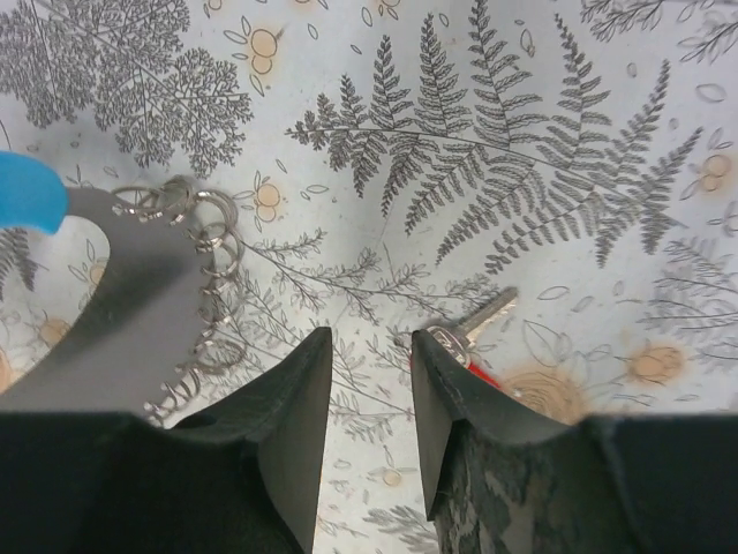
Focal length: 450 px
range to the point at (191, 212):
20 cm
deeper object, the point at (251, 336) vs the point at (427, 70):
the point at (251, 336)
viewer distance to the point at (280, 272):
20 cm
